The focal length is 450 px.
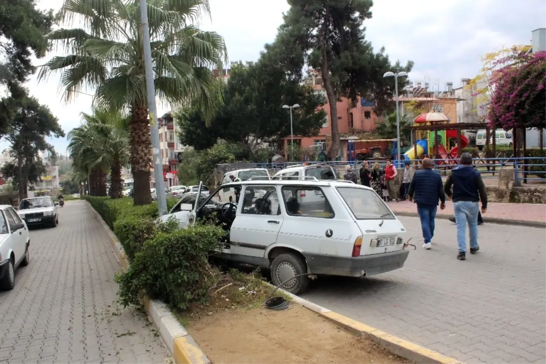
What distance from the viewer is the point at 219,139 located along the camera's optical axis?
41000 millimetres

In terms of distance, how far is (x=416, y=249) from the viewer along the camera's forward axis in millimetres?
9156

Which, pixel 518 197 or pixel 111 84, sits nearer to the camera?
pixel 111 84

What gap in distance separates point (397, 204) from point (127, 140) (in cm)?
1372

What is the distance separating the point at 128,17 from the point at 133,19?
0.49 ft

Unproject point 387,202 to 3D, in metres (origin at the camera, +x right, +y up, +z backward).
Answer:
(4.92, -0.90, -19.19)

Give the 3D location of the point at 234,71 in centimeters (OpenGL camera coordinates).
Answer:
(-338, 960, -3888)

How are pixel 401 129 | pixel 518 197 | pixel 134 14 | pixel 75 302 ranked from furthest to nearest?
pixel 401 129 → pixel 518 197 → pixel 134 14 → pixel 75 302

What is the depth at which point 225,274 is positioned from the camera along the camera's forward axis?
6.76m

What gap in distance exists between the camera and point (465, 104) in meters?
61.1

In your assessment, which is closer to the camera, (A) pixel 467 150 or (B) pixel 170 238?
(B) pixel 170 238

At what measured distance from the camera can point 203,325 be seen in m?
4.89

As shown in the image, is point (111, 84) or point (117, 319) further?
point (111, 84)

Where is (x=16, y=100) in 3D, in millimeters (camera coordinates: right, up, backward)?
(-12296, 3906, -21469)

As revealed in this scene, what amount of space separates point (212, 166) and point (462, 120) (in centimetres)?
4026

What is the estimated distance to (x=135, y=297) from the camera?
5.78m

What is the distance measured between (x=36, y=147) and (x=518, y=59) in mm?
50059

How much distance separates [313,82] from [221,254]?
173 ft

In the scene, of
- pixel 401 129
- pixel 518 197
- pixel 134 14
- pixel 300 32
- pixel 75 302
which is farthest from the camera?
pixel 401 129

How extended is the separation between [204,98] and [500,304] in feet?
32.1

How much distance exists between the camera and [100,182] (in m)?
30.3

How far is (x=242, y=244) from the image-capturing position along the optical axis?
6930 millimetres

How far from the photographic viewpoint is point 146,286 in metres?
5.65
